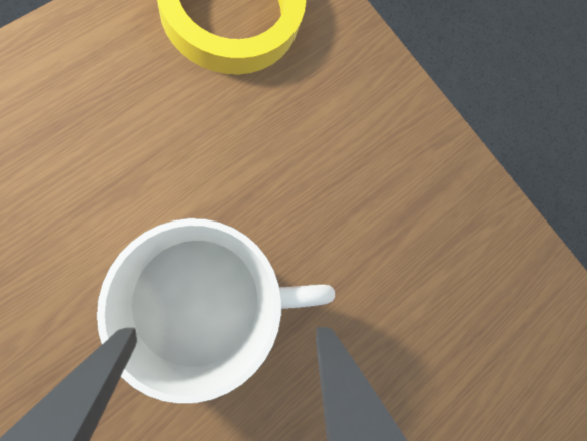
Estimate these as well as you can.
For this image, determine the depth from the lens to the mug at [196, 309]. 278 millimeters.
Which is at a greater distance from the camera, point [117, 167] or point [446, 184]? Point [446, 184].
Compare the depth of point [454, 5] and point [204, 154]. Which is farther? Point [454, 5].
